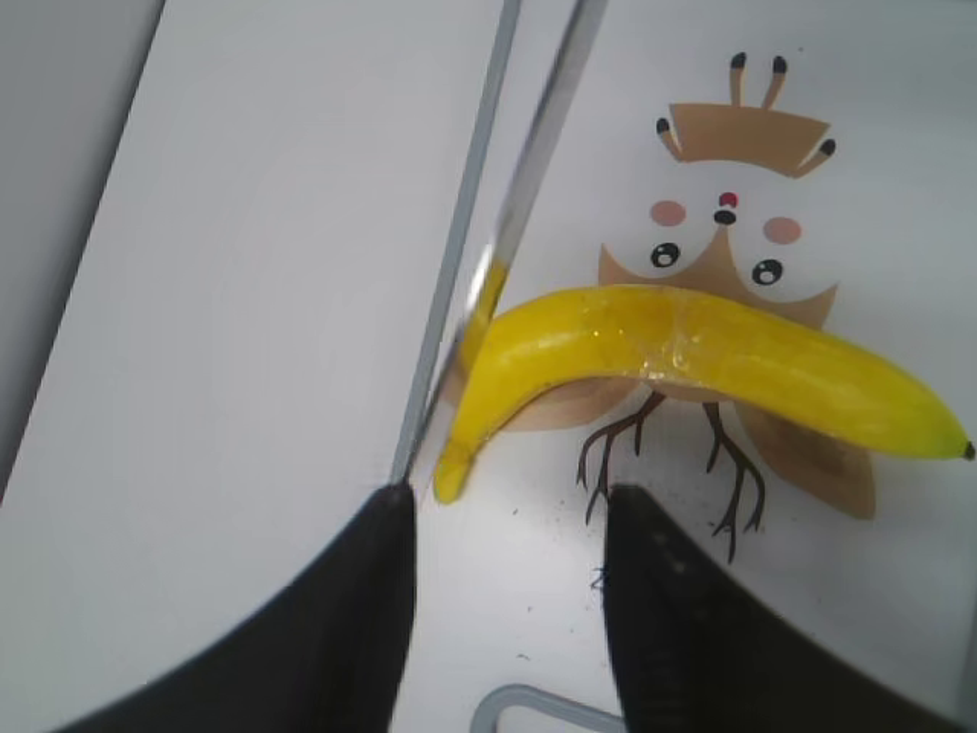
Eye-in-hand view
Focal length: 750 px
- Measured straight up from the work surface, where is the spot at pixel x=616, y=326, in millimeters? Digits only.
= 35
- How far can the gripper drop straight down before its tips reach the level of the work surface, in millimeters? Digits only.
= 183
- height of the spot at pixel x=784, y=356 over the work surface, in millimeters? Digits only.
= 32
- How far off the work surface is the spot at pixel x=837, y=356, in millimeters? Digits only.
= 31
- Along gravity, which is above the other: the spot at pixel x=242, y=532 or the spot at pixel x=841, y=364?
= spot at pixel x=841, y=364
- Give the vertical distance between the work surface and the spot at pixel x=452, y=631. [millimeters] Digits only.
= 0
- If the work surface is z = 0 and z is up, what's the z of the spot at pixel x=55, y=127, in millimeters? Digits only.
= 25
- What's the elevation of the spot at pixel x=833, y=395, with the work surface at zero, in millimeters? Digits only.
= 31
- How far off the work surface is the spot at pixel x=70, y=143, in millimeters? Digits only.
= 15
